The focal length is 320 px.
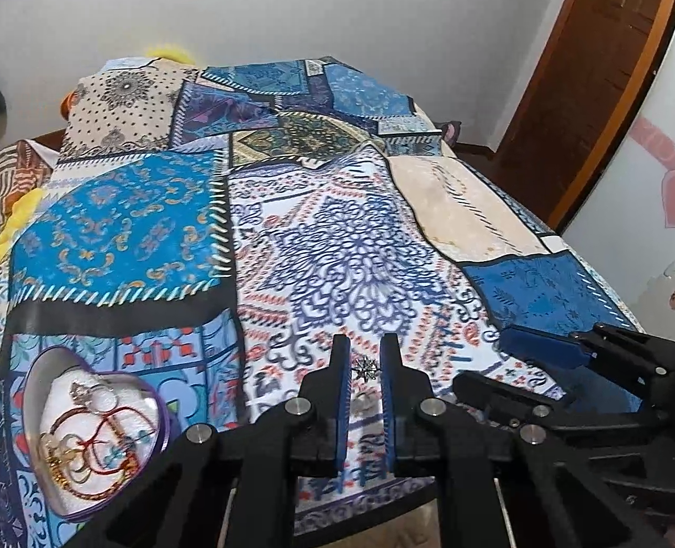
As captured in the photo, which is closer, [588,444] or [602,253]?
[588,444]

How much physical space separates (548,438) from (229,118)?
661mm

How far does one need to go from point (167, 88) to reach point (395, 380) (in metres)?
0.63

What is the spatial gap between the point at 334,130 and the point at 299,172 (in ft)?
0.69

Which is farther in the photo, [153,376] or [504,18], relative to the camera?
[504,18]

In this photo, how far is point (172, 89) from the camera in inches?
18.61

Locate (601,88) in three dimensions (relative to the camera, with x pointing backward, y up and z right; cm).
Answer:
(-106.8, 99.8, 139.3)

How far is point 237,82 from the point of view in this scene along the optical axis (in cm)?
59.9

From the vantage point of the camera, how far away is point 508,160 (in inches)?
74.64

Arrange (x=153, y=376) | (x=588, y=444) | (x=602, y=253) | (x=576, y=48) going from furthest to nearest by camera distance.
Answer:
1. (x=576, y=48)
2. (x=602, y=253)
3. (x=153, y=376)
4. (x=588, y=444)

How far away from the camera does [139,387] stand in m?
0.14

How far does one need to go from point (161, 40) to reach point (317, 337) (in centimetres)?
145.1

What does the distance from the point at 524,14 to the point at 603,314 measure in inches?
81.88

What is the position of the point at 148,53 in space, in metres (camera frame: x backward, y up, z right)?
(-0.942, 0.906, -0.827)

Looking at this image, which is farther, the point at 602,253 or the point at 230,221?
the point at 602,253

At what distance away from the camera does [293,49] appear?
118.8cm

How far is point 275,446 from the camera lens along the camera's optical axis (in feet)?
0.22

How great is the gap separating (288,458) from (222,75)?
0.74m

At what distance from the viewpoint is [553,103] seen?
142.0 cm

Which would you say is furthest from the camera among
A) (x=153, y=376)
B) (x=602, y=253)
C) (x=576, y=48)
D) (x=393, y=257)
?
(x=576, y=48)

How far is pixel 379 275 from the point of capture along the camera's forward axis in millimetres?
206

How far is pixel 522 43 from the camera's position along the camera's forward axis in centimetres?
140.4

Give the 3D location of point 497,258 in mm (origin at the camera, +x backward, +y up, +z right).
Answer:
(-264, 13, 143)
